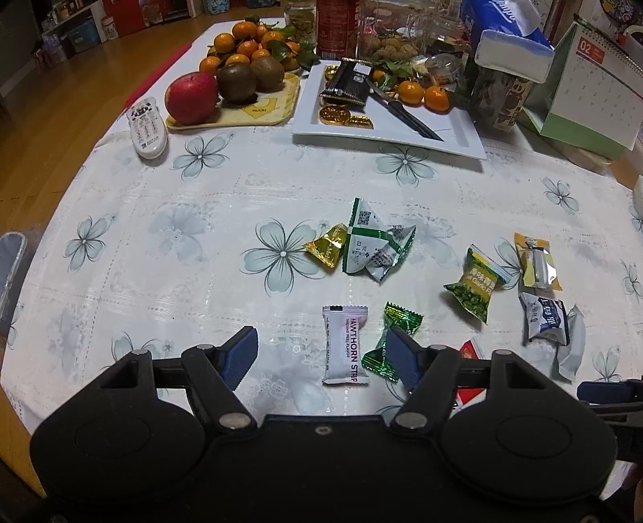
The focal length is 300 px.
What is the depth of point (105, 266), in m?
0.26
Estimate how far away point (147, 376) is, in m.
0.07
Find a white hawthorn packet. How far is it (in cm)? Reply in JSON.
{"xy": [345, 320], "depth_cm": 24.0}
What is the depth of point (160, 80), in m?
0.46
